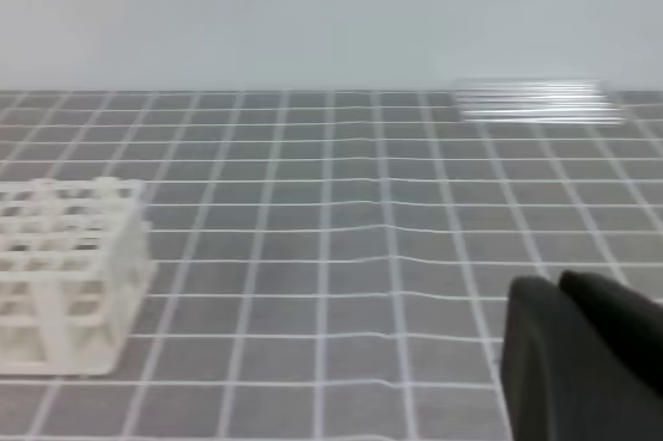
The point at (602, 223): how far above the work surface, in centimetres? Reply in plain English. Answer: It's 0.0 cm up.
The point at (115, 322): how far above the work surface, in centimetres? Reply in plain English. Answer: Its height is 2.2 cm.
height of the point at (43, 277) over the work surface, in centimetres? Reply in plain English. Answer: It's 6.8 cm up.
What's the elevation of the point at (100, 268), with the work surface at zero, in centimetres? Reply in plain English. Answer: Its height is 6.4 cm.
